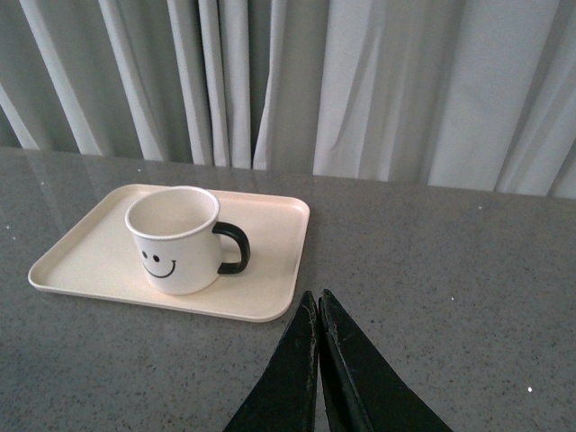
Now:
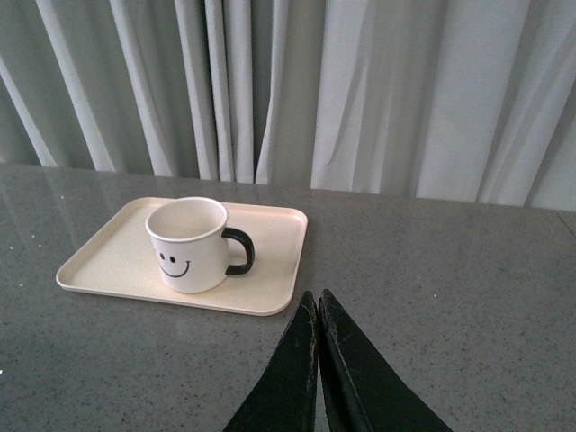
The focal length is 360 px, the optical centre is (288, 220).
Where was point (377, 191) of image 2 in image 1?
[386, 178]
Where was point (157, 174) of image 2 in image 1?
[146, 158]
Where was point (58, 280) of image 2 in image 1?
[30, 279]
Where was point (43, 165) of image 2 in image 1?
[24, 147]
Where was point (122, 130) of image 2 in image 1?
[108, 109]
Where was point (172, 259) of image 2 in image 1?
[156, 258]
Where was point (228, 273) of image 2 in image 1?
[220, 271]
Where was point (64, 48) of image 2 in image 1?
[37, 15]
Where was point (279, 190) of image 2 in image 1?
[278, 176]
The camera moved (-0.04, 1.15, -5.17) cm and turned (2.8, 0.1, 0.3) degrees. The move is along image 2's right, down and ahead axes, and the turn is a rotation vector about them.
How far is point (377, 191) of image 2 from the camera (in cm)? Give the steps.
Same point in image 1: (386, 178)
Lens distortion: small
Without the rotation = (386, 178) rotated by (-2.8, -0.1, -0.3) degrees = (385, 195)
Shift in x = 385 - 377 = 8 px, too small to triangulate
Estimated depth: about 65.3 cm
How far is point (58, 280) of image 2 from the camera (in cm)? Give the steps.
Same point in image 1: (30, 279)
Lens distortion: small
Without the rotation = (30, 279) rotated by (-2.8, -0.1, -0.3) degrees = (27, 299)
Shift in x = 27 - 58 = -31 px
Pixels from centre = 27 - 288 = -261 px
Depth = (focal length * move right - pixels from centre * move ahead) / shift = (360 * (-0.04) - (-261) * (-5.17)) / (-31) = (-14.4 - 1349.37) / (-31) = -1363.77 / (-31) = 44.0 cm
